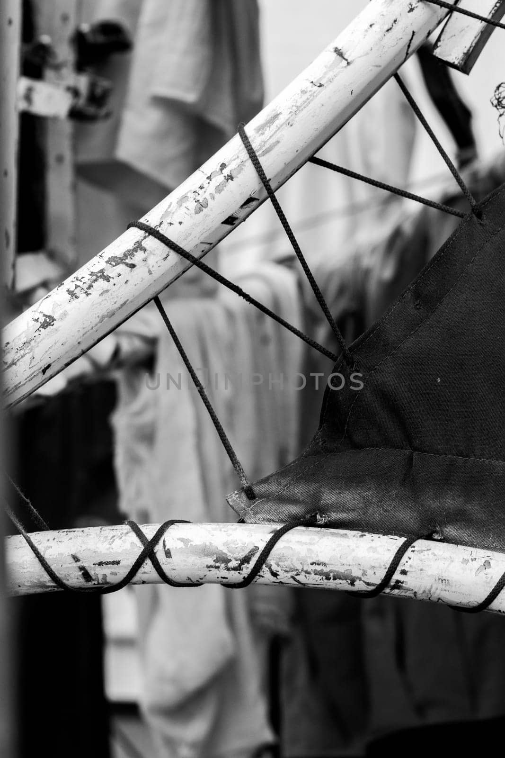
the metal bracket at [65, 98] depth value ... 1071 millimeters
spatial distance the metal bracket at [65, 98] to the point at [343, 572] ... 560 millimeters
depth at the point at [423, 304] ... 746 millimeters
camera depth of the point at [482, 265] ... 736 millimeters
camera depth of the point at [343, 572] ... 703 millimeters
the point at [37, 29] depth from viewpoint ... 1089 millimeters
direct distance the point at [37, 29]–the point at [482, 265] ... 545 millimeters
